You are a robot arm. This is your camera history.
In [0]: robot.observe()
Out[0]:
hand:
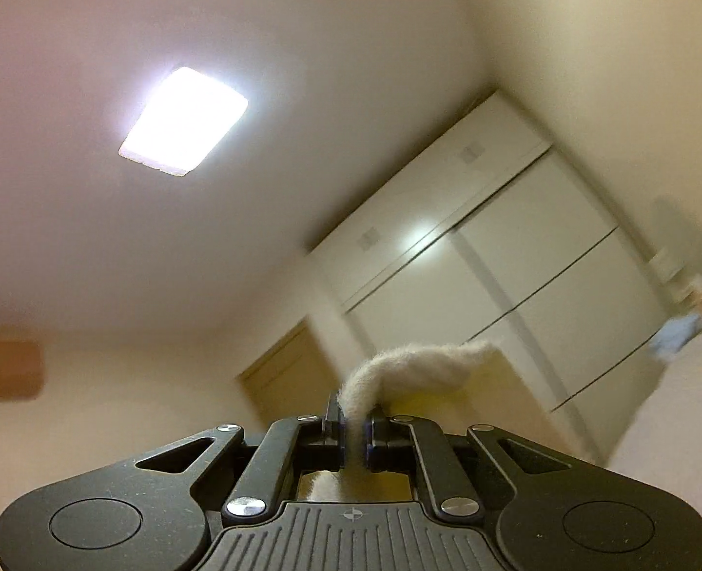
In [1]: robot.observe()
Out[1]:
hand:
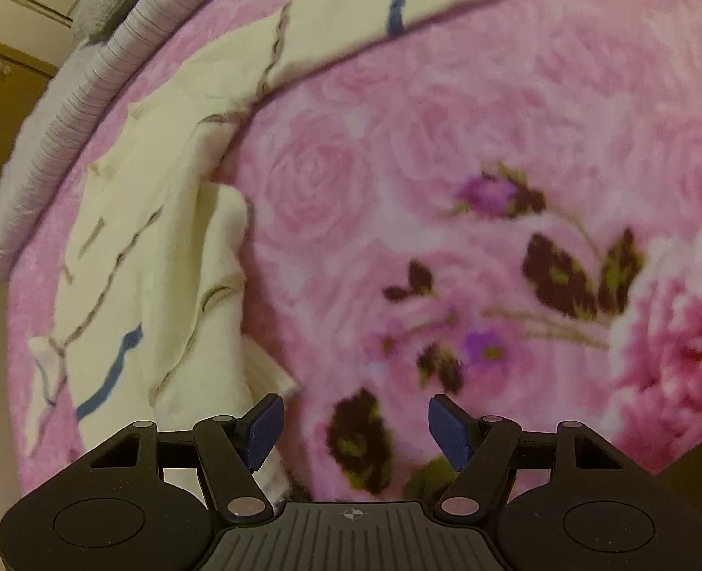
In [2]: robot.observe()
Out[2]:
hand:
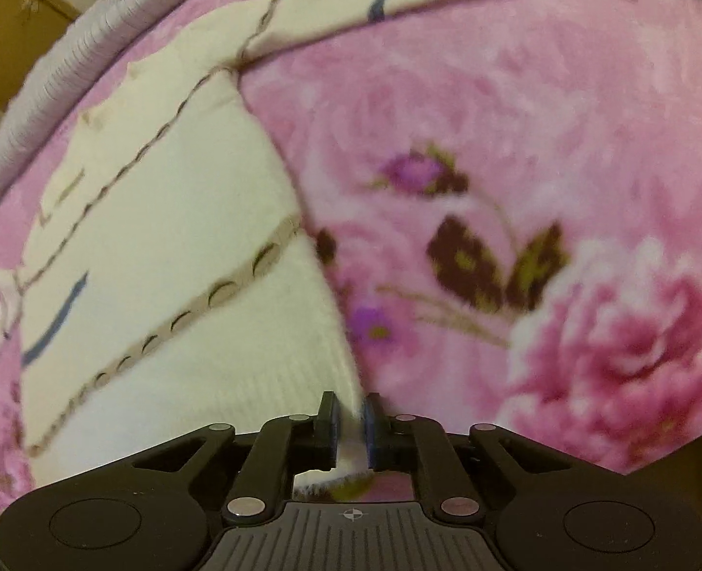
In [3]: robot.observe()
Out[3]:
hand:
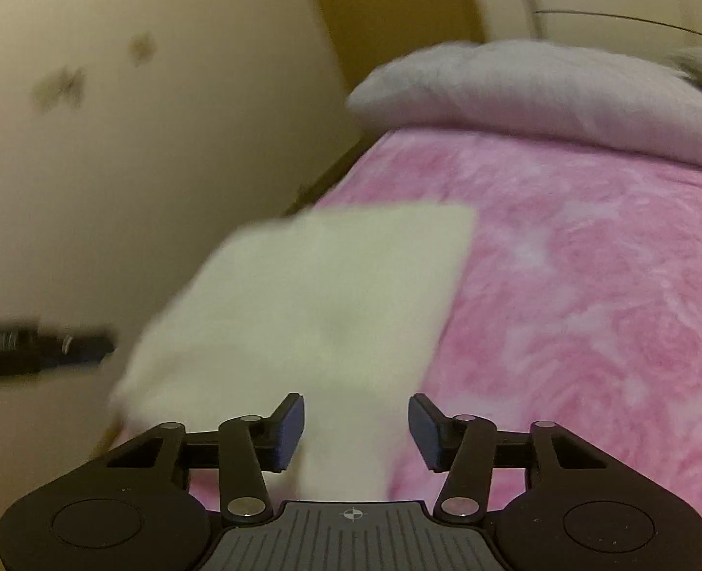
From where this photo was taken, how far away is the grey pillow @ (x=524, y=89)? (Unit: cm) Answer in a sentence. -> Its depth is about 47 centimeters.
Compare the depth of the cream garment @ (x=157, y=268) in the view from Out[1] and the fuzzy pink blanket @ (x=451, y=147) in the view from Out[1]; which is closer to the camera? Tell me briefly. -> The fuzzy pink blanket.
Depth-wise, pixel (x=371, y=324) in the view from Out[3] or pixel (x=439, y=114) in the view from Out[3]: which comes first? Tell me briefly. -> Pixel (x=371, y=324) in the view from Out[3].
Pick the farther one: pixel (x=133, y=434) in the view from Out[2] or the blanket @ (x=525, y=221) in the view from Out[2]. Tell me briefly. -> Pixel (x=133, y=434) in the view from Out[2], by depth.
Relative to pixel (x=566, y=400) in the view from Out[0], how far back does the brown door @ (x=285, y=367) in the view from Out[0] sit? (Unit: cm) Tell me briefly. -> Estimated 100 centimeters.
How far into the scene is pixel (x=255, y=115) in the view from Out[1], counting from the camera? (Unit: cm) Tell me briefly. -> Close to 32 centimeters.
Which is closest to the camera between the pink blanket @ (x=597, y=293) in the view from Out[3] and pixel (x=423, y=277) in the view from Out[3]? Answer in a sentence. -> That would be the pink blanket @ (x=597, y=293) in the view from Out[3].
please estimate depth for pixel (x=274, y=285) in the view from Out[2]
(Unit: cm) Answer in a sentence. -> It's about 19 centimeters away.
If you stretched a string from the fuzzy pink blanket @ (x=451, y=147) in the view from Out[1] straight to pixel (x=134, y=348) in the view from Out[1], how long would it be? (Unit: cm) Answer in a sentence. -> It's about 32 centimeters.
